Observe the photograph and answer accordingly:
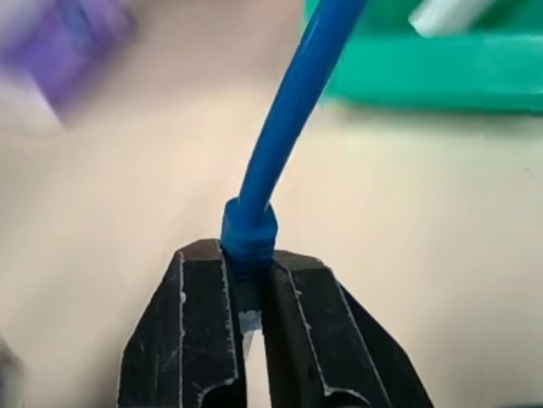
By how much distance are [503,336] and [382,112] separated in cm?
13.4

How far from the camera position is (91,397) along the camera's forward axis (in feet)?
0.668

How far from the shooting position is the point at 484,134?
0.831 ft

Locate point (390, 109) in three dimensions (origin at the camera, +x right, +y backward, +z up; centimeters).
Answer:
(5.6, -28.5, 4.4)

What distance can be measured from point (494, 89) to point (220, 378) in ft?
0.634

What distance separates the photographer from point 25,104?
0.372 m

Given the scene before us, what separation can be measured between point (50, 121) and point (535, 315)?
31.4 cm

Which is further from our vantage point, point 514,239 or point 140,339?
point 514,239

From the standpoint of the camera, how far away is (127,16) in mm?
439

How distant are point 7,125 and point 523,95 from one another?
0.337 meters

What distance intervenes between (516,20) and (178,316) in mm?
259

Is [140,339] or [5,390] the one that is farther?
[5,390]

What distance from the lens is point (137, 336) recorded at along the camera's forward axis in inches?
2.86

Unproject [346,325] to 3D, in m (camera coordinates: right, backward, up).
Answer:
(0.010, -0.078, -0.017)

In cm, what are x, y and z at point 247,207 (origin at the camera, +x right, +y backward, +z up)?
(-0.4, -9.4, -0.1)

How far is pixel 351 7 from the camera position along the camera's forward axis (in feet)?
0.261

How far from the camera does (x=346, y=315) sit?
0.080m

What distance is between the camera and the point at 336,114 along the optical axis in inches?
11.77

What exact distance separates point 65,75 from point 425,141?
238 millimetres

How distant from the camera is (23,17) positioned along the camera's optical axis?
37.9 cm
